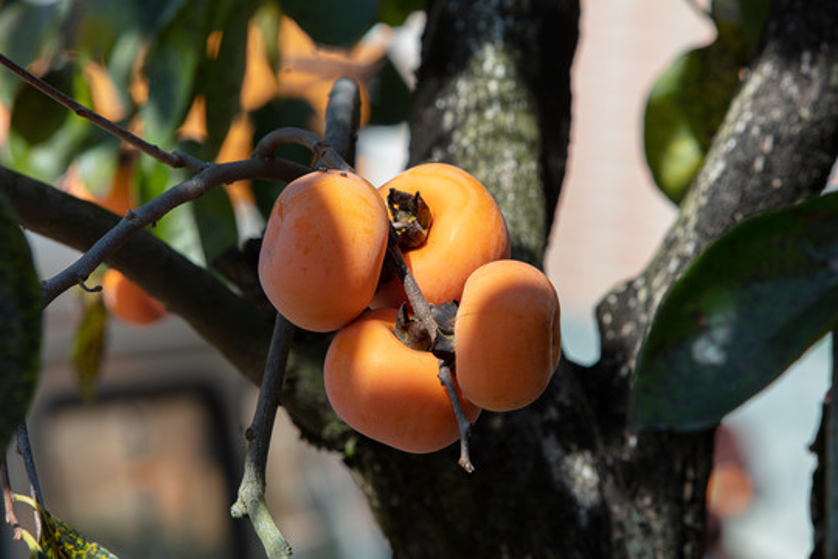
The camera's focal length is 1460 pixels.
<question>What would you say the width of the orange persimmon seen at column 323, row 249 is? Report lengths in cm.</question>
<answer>Approximately 7.3 cm</answer>
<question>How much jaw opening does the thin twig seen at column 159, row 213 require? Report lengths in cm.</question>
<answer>Approximately 0.9 cm</answer>
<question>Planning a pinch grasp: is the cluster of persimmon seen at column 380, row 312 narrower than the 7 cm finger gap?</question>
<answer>No</answer>
